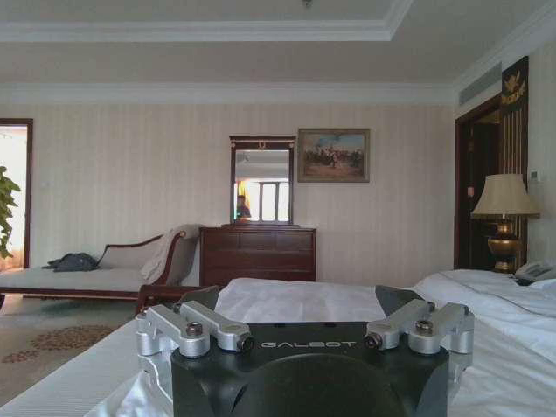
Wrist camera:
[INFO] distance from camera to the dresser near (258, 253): 3.41 metres.
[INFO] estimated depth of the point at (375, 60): 3.30 metres.
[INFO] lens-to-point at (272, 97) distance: 3.91 metres.
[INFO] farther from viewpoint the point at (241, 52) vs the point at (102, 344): The point at (241, 52).
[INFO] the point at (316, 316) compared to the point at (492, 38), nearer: The point at (316, 316).
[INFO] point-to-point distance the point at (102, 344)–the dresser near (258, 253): 2.06 metres.
